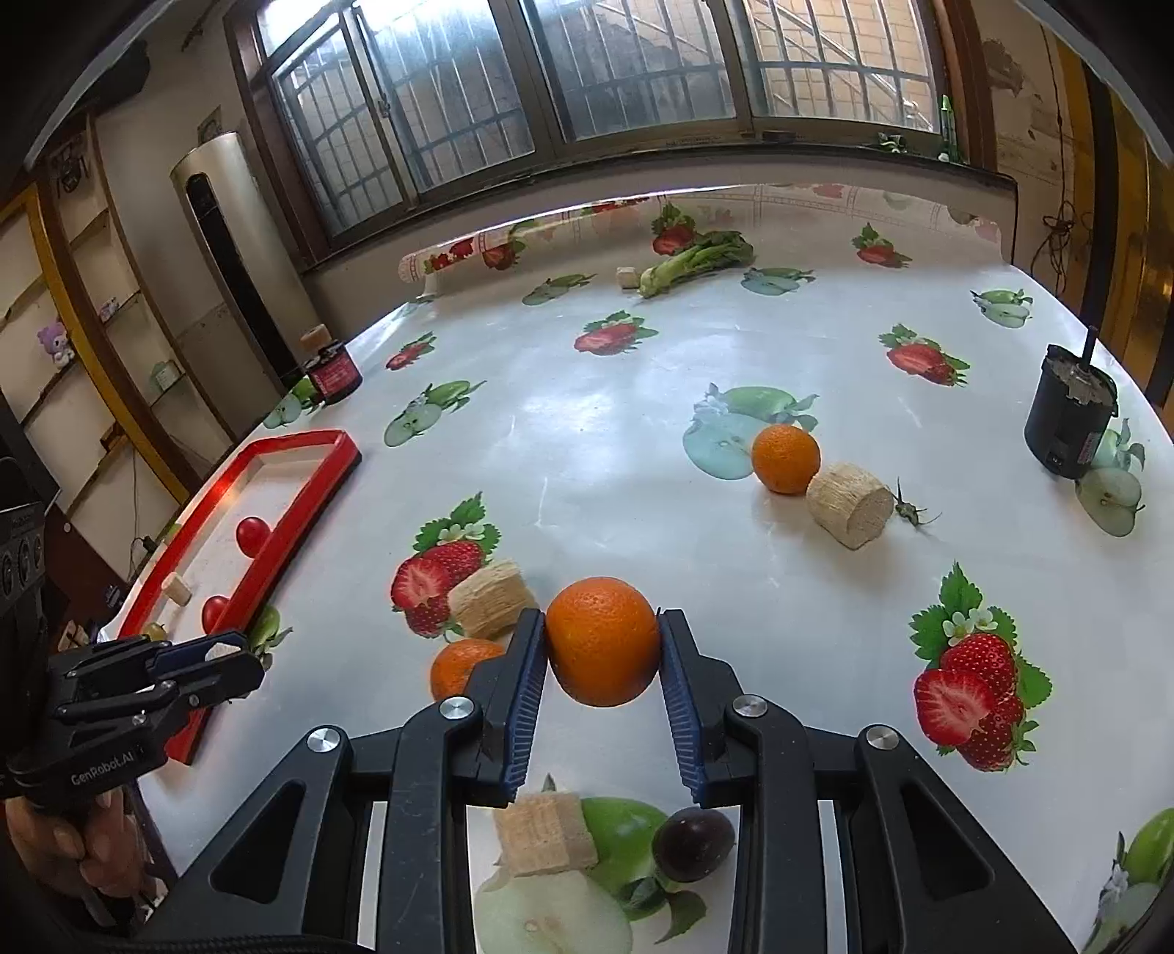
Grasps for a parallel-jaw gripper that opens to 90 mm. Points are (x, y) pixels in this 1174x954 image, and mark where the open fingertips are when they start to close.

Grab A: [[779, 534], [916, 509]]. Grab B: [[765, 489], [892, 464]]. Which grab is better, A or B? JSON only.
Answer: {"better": "A", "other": "slips"}

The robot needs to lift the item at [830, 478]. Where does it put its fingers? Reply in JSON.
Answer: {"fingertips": [[784, 544], [903, 488]]}

